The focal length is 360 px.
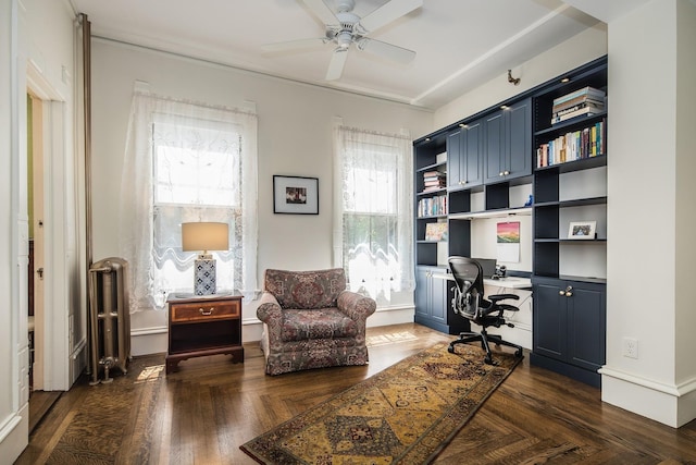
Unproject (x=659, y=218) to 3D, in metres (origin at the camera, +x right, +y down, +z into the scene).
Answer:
(1.97, -0.09, 2.29)

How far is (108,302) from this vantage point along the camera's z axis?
9.40 ft

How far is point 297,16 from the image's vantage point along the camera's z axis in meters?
3.09

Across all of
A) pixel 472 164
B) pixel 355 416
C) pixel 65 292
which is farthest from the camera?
pixel 472 164

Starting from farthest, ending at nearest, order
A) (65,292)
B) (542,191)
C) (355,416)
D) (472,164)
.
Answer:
(472,164)
(542,191)
(65,292)
(355,416)

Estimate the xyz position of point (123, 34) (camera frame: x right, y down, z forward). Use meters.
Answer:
(-2.07, -1.82, 3.32)

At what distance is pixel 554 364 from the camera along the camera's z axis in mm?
3082

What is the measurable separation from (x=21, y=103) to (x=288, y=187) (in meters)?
2.45

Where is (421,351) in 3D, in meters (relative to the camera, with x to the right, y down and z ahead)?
(0.74, 1.20, 3.65)

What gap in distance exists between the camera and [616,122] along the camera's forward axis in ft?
8.31

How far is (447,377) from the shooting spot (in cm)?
295

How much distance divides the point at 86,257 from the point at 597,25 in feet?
15.9

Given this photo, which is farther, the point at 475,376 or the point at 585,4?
the point at 475,376

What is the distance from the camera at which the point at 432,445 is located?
1.96 m

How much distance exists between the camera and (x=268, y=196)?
4035 mm

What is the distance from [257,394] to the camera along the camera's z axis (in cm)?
264

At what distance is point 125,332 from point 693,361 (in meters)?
4.15

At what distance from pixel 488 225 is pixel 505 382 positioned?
6.34 ft

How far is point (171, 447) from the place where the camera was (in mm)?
1961

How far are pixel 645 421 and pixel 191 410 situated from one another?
289 cm

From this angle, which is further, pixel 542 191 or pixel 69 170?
pixel 542 191

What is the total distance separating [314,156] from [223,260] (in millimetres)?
1595
